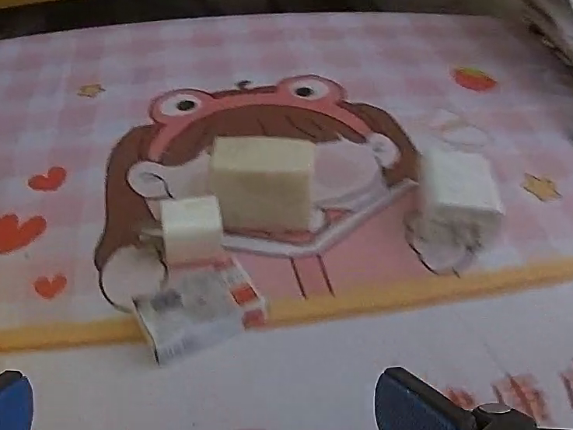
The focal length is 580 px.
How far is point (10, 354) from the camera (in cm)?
25.5
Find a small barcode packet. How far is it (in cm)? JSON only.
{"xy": [199, 316], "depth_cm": 24.9}
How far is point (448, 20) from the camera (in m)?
0.507
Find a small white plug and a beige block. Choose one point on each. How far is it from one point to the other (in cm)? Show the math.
Small white plug: at (193, 228), depth ≈ 27.6 cm
Beige block: at (263, 189), depth ≈ 28.8 cm
Gap across the image ≈ 4.0 cm
Depth gap = 28.8 - 27.6 = 1.2 cm
Straight-line distance = sqrt(gap across the image^2 + depth gap^2) = sqrt(4.0^2 + 1.2^2) = 4.2 cm
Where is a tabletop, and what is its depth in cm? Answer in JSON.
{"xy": [359, 64], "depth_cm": 43.8}
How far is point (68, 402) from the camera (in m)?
0.236
